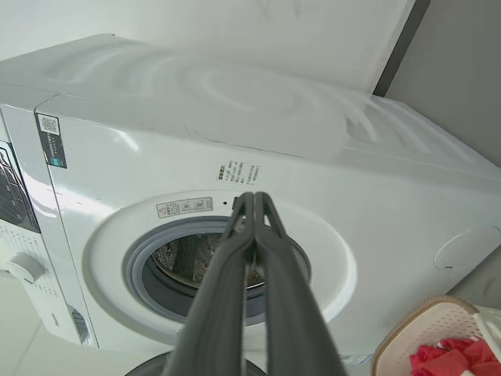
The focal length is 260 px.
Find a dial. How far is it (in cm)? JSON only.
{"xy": [26, 267], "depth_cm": 41.0}
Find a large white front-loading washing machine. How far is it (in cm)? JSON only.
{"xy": [231, 130], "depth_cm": 32.8}
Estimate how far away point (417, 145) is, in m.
0.46
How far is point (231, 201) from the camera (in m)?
0.37
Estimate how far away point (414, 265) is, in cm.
44.2
